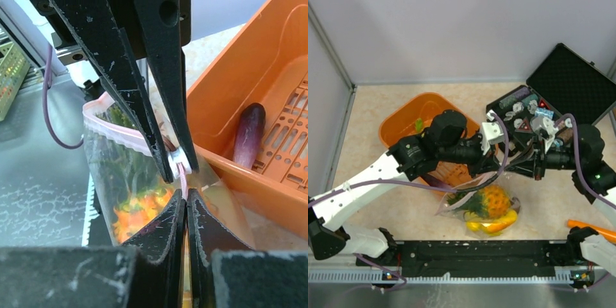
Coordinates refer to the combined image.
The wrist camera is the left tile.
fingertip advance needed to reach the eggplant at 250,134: 9.0 inches.
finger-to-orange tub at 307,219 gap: 7.4 inches.
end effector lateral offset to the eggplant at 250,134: 3.6 inches right.
